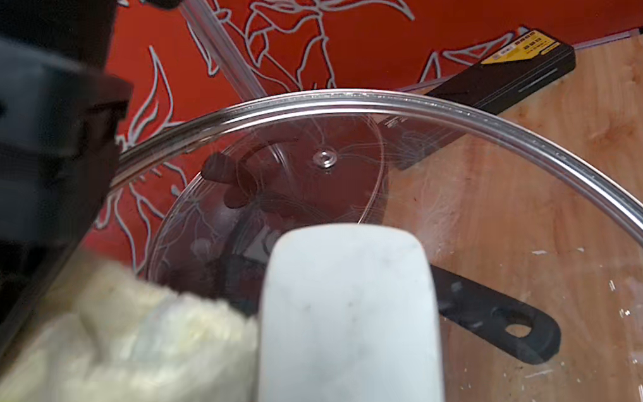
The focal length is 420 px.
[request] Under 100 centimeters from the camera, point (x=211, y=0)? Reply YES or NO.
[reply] YES.
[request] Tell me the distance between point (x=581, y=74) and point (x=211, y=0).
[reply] Somewhere around 61.1 centimeters.
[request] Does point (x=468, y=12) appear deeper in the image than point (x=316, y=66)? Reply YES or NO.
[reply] NO.
